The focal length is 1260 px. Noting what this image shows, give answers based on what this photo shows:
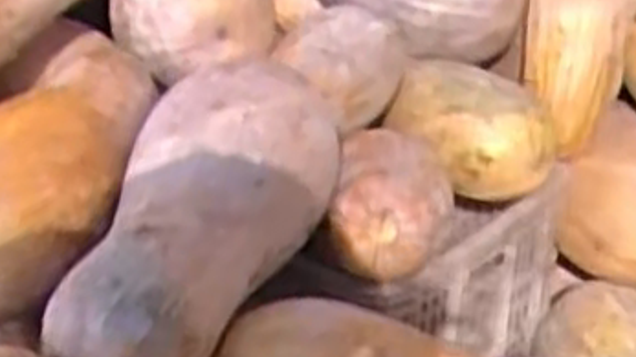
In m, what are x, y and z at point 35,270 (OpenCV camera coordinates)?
(-0.216, 0.070, 0.964)

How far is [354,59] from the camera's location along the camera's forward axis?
122.6cm

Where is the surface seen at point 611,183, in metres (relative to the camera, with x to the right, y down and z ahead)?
(0.303, 0.005, 1.306)

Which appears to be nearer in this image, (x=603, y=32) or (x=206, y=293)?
(x=206, y=293)

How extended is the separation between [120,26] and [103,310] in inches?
15.96

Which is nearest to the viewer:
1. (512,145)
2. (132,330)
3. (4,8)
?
(132,330)

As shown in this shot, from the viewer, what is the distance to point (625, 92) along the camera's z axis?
149.8 cm

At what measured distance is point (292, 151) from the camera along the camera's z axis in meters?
1.015

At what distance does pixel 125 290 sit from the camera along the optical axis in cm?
89.6

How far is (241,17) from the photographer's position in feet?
3.865

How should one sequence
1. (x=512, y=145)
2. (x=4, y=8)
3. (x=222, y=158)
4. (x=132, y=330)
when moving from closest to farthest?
(x=132, y=330) < (x=222, y=158) < (x=4, y=8) < (x=512, y=145)

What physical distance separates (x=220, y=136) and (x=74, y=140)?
0.386 feet

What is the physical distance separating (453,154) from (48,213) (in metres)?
0.453

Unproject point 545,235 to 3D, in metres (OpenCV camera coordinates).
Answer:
(0.237, 0.059, 1.318)

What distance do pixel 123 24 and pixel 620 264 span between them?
1.838 feet

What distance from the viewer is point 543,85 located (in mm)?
1360

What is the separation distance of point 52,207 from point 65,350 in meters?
0.114

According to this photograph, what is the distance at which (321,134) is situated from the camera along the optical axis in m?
1.064

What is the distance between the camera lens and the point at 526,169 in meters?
1.263

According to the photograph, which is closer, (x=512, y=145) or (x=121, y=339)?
(x=121, y=339)

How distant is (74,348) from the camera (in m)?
0.905

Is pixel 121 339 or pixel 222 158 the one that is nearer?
pixel 121 339

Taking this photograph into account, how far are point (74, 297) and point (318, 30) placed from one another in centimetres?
45.8
